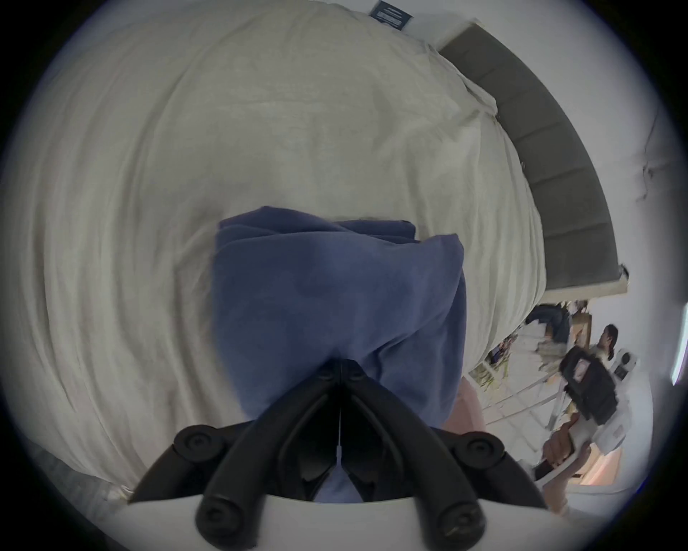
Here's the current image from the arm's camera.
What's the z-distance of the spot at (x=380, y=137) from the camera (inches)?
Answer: ~7.7 in
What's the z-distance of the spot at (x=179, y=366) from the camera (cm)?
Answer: ~9.8 cm
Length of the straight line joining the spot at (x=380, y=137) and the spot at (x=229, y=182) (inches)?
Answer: ~6.7 in
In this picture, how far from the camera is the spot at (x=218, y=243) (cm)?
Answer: ~11.5 cm
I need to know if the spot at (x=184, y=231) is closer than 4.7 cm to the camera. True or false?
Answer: false
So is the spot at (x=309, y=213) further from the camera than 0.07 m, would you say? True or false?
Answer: true
